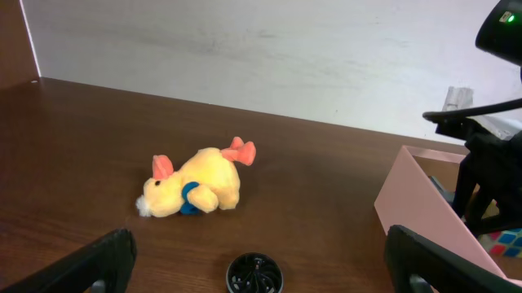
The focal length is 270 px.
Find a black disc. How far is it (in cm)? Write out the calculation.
Pixel: (254, 276)
Edge pixels: (227, 272), (280, 272)
Size in the image = 280 - 227 = 53 px
True size ≈ 4.9 cm
Depth = focal length * true size / size in the image = 270 * 4.9 / 53 = 25.0 cm
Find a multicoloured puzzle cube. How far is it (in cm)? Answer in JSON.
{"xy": [501, 243], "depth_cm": 32.3}
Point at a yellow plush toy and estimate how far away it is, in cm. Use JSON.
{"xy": [194, 190], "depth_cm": 29.2}
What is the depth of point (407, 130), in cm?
62.6
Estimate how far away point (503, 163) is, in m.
0.22
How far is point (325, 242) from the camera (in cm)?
31.4
